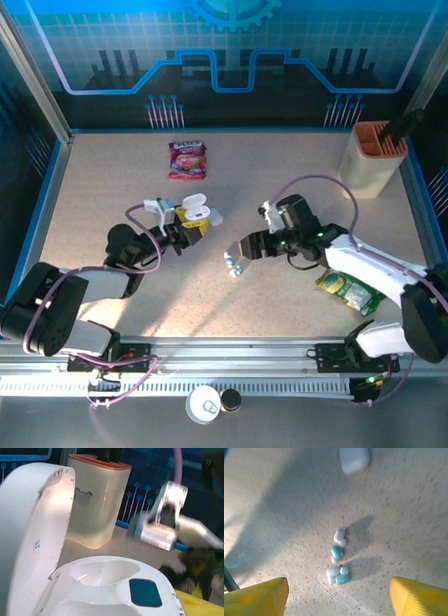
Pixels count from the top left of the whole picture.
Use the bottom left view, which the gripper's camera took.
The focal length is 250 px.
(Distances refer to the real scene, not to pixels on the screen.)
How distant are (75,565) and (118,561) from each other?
0.052 feet

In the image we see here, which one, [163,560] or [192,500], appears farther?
[192,500]

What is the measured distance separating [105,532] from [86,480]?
137 millimetres

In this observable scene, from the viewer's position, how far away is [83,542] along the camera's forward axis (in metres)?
0.601

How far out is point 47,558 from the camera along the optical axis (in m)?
0.086

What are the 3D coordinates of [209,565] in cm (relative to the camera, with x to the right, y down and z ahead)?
(7.9, 2.7, 20.2)

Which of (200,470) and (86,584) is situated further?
(200,470)

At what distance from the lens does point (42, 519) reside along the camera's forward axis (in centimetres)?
7.6

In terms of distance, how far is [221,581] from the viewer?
187 mm

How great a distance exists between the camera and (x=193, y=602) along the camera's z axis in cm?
7.7

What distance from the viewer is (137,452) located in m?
0.766

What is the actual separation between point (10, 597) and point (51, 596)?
2.0cm

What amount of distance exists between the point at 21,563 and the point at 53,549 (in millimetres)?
32

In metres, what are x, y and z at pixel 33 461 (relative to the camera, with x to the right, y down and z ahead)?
(-0.243, -0.220, 0.742)

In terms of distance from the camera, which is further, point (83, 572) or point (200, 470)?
point (200, 470)

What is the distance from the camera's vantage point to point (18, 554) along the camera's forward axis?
4.6 cm

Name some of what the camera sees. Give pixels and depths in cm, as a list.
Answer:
- white pebble-shaped plastic charging case (106, 615): 6.2 cm

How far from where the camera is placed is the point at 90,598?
66mm
